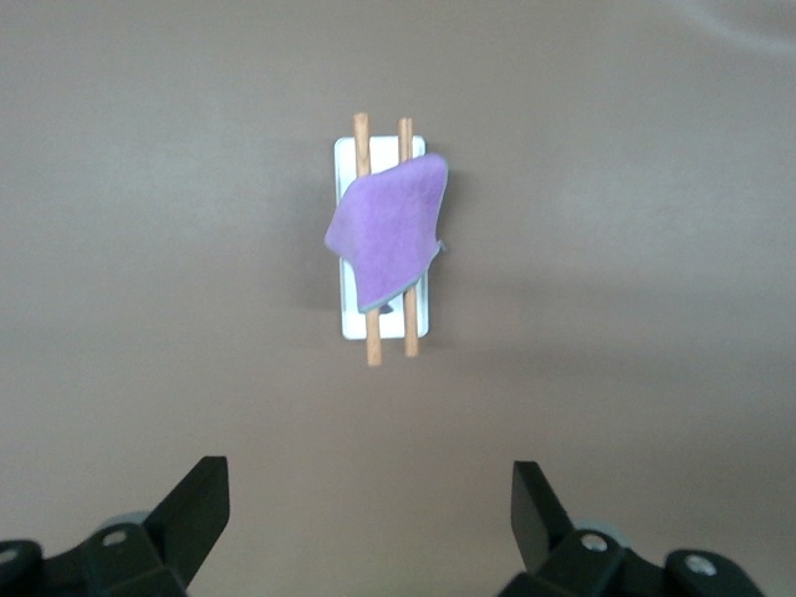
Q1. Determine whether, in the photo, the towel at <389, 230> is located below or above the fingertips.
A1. Above.

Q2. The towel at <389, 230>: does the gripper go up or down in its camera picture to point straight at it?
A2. Up.

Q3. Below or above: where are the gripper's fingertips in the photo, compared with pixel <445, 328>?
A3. Below.

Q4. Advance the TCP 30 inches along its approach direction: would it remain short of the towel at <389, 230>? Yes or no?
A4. No.

